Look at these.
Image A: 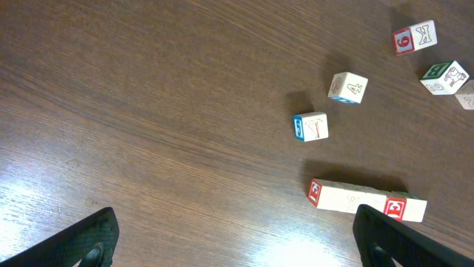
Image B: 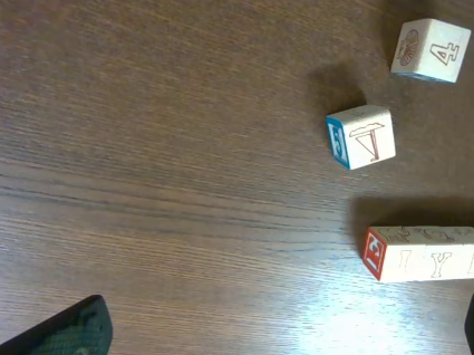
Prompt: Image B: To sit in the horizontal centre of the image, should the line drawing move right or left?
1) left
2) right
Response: 1

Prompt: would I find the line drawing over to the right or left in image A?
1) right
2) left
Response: 1

